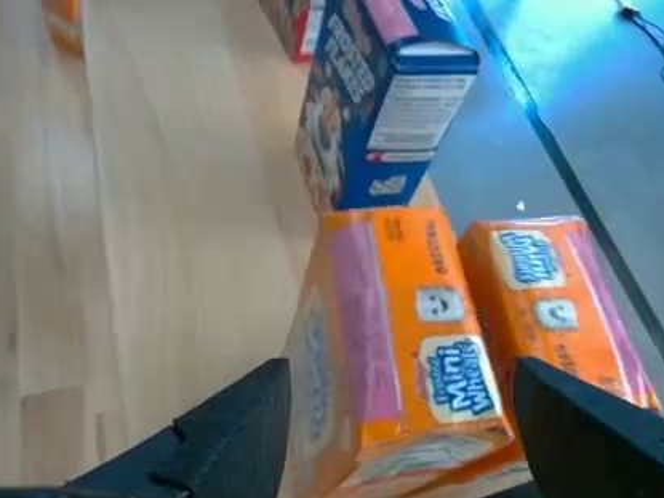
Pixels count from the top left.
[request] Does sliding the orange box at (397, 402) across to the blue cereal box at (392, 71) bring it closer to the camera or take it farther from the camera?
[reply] farther
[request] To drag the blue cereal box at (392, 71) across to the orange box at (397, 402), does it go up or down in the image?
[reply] down
